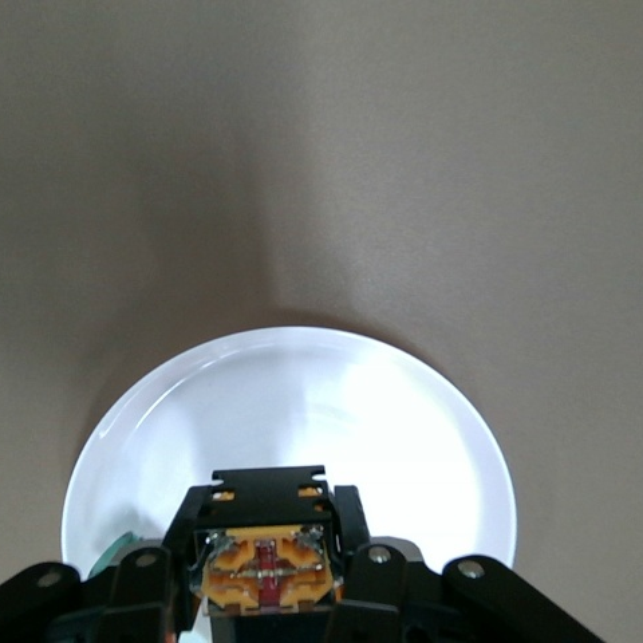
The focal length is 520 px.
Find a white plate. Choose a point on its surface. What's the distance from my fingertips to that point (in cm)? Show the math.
Where the fingertips would meet: at (273, 512), depth ≈ 16.4 cm
White plate: at (338, 401), depth ≈ 21.2 cm
Ahead = object depth − fingertip depth = 21.2 − 16.4 = 4.8 cm
Right of the fingertips ≈ 2.3 cm
Down from the fingertips ≈ -2.8 cm
Distance = √(ahead² + right² + down²) = √(4.8² + 2.3² + (-2.8)²) = 6.0 cm
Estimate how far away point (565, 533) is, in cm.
23.7
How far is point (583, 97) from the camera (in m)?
0.199
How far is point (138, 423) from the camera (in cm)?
20.8
